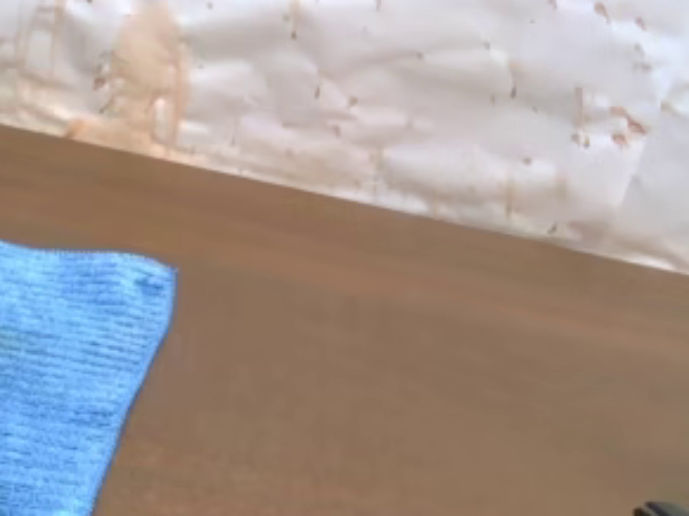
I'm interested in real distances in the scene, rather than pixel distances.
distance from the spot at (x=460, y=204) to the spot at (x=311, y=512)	364 mm.
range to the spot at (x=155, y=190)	561 mm.
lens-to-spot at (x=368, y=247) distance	568 mm.
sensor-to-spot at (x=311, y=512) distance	329 mm.
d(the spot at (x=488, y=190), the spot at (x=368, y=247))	129 mm.
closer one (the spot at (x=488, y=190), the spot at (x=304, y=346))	The spot at (x=304, y=346).
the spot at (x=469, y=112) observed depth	608 mm.
